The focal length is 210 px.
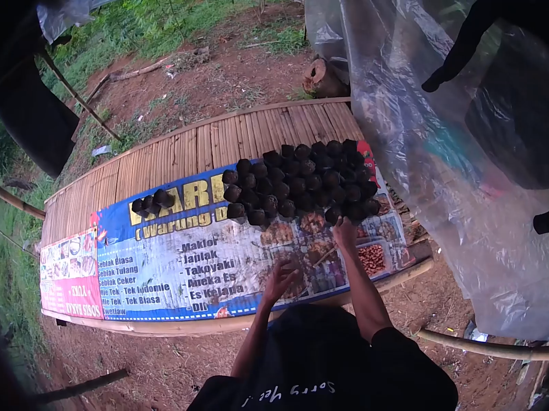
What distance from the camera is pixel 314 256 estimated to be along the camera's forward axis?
693 millimetres

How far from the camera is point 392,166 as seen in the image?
949 mm

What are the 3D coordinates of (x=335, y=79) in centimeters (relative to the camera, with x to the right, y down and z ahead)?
(33.4, -72.2, 100.3)

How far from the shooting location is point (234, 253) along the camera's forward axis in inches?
28.17

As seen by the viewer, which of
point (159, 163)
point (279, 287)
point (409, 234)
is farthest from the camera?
point (409, 234)

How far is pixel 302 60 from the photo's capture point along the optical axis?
263.6cm

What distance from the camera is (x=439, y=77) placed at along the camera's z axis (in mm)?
352

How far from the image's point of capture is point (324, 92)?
1.000 metres

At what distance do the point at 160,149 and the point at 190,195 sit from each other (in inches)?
13.87

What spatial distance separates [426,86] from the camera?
0.398 metres

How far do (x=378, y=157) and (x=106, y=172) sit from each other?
1517 mm

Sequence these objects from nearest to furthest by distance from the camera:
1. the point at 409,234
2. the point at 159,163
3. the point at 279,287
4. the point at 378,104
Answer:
the point at 279,287, the point at 378,104, the point at 159,163, the point at 409,234

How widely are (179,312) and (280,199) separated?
563mm

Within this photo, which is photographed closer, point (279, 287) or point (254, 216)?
point (279, 287)

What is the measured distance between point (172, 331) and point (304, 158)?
2.753ft

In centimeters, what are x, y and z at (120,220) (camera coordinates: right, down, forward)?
(-73.3, 7.0, 80.2)

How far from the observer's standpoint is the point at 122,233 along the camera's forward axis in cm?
78.2

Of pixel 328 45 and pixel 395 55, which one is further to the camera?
pixel 328 45

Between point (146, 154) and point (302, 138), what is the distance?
78.0 cm

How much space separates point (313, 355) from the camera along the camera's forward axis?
1.021 ft

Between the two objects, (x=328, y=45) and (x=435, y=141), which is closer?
(x=435, y=141)

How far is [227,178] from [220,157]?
168mm

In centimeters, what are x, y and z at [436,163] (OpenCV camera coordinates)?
(76.3, -20.3, 76.4)
